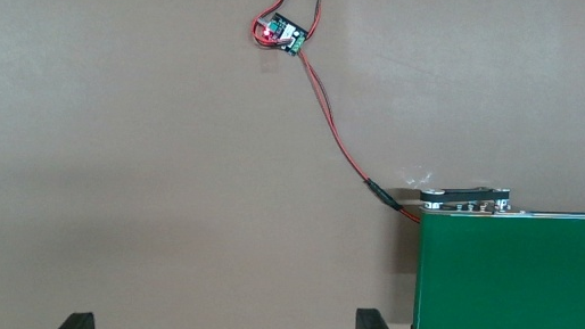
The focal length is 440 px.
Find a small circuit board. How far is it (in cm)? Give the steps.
Position in the image: (281, 30)
Edges: (267, 24), (302, 45)
Size in pixels = √((302 − 267)² + (45 − 24)²) = 41 px
Actual size ≈ 5.1 cm
Distance = focal length × actual size / size in pixels = 440 × 5.1 / 41 = 54.7 cm
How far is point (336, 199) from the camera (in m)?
0.588
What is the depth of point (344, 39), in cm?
56.6
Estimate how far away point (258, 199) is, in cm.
58.6
